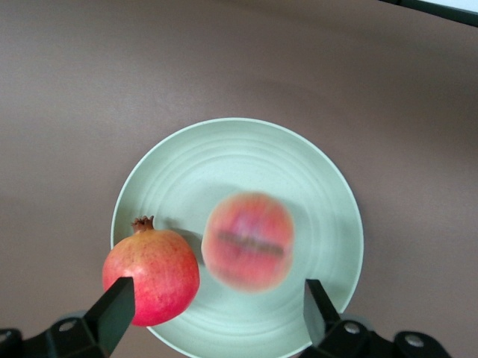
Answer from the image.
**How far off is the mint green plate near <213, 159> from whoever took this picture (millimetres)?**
278 millimeters.

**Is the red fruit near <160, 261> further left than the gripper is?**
Yes.

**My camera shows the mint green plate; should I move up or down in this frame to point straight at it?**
Up.

